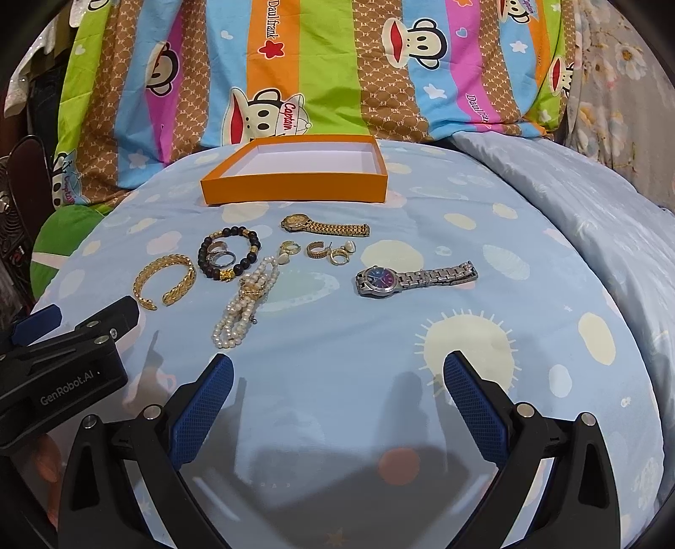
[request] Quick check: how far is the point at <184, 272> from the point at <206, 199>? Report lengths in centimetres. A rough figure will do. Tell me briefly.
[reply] Approximately 12 centimeters.
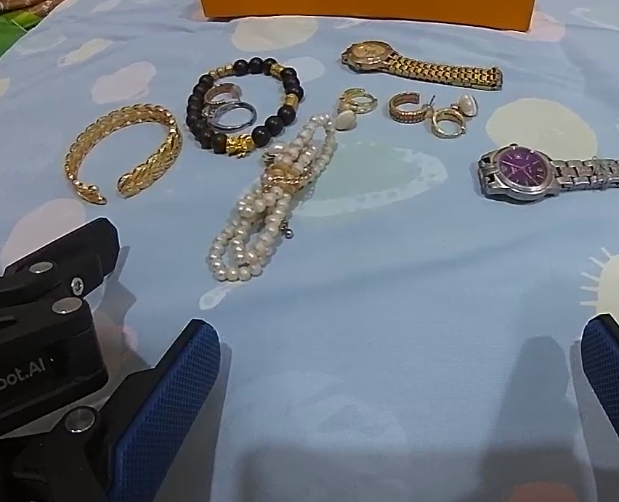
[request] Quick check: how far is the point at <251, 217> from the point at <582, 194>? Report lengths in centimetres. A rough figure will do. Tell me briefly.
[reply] Approximately 12 centimeters.
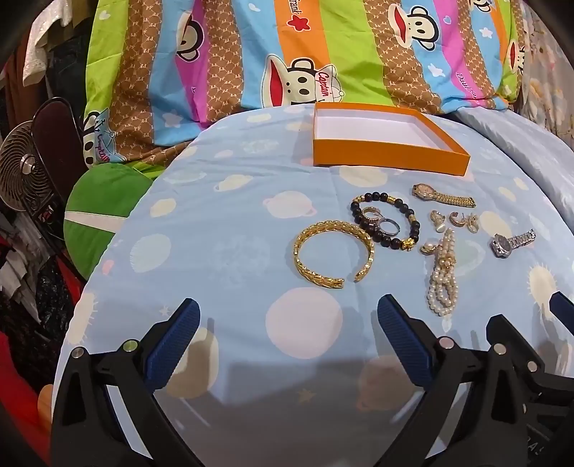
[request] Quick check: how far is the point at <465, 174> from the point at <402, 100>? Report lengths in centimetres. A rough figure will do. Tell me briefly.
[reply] Approximately 38 centimeters.
